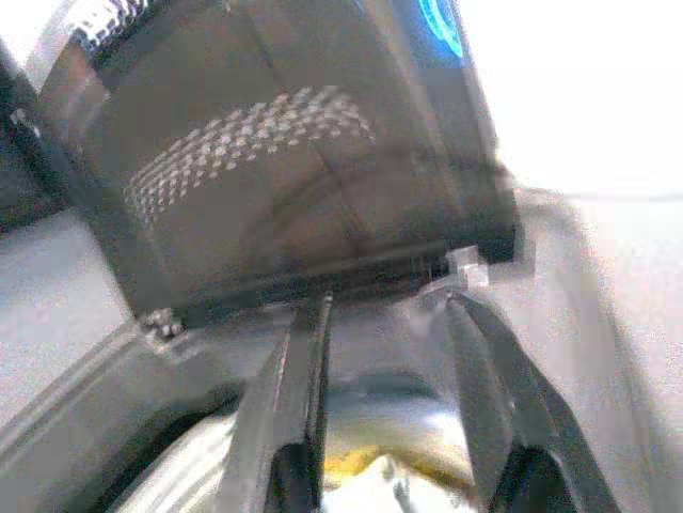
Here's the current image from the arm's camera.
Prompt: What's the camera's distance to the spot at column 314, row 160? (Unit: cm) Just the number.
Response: 36.5

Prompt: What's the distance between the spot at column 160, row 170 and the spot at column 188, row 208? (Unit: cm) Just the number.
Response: 4.5

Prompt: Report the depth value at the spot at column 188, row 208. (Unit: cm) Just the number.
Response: 42.7

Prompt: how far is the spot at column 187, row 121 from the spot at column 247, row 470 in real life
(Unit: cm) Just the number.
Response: 41.6

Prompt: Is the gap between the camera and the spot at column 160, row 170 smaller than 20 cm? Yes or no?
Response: no

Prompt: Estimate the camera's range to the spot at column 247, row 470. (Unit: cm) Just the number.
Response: 6.5

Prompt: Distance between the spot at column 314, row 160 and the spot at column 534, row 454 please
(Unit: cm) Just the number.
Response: 32.2

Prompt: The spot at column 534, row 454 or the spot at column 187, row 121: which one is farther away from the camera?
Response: spot at column 187, row 121

